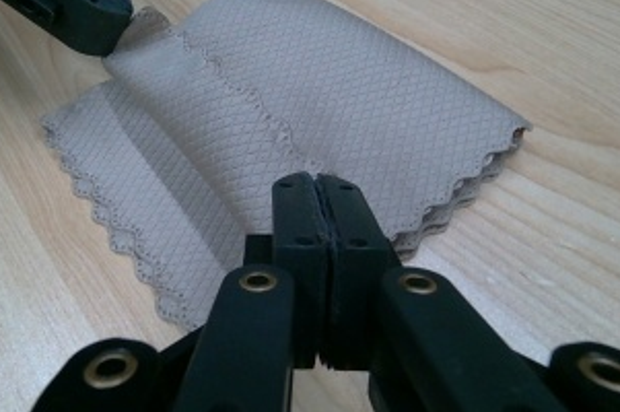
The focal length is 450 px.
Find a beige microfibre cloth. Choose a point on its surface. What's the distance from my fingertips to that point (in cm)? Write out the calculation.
Where the fingertips would meet: at (310, 232), depth ≈ 11.2 cm
Beige microfibre cloth: at (262, 91), depth ≈ 13.9 cm
Ahead = object depth - fingertip depth = 13.9 - 11.2 = 2.7 cm
Right of the fingertips ≈ -1.3 cm
Down from the fingertips ≈ -4.2 cm
Straight-line distance = √(ahead² + right² + down²) = √(2.7² + (-1.3)² + (-4.2)²) = 5.2 cm
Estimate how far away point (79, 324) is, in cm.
13.0
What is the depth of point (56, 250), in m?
0.144
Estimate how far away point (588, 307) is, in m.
0.123
